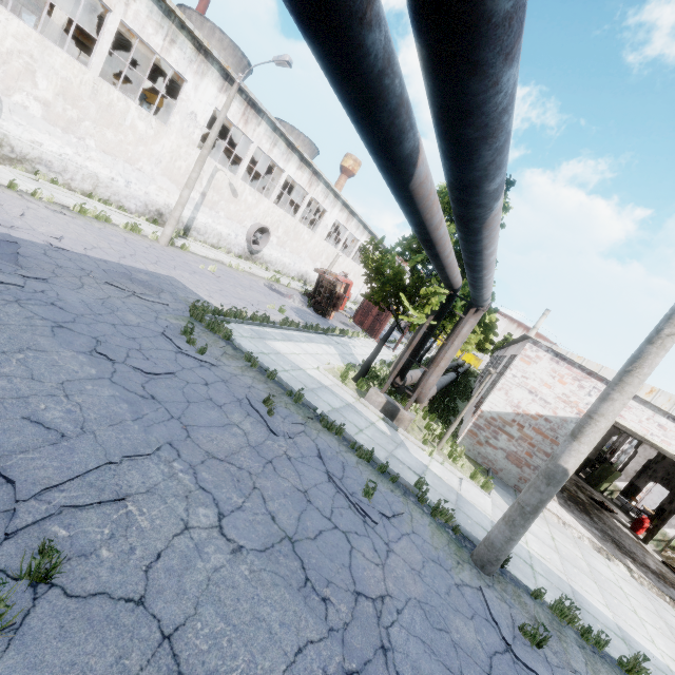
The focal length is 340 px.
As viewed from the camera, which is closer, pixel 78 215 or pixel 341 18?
pixel 341 18

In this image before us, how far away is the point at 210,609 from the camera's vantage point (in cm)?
341

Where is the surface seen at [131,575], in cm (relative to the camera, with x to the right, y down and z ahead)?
(-202, 233, 330)

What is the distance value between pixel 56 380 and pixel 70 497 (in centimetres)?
226

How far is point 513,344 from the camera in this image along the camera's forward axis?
19.8 metres

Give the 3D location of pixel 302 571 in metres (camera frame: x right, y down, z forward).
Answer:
(-0.46, 3.04, 4.39)

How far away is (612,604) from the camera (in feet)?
27.2

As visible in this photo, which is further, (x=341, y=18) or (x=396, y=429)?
(x=396, y=429)

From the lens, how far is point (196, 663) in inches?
117

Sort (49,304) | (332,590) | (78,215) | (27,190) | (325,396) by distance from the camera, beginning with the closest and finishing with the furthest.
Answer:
1. (332,590)
2. (49,304)
3. (325,396)
4. (27,190)
5. (78,215)

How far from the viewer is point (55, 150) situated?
15625 millimetres

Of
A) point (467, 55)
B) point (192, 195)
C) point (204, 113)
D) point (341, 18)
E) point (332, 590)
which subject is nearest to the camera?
point (467, 55)

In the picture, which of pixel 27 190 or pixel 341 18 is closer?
pixel 341 18

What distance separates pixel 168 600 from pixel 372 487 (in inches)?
163

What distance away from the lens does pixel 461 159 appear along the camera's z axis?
2766mm

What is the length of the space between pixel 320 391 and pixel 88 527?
24.3ft

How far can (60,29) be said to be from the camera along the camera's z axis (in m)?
15.7

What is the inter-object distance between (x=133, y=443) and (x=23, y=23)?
59.8ft

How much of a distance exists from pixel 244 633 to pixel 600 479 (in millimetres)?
24684

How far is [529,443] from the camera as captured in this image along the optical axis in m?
12.3

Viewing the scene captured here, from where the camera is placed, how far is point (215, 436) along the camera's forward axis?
19.4ft

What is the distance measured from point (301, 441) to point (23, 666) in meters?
5.08

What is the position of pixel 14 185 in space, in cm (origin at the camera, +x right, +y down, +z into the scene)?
(-1159, -546, 1210)
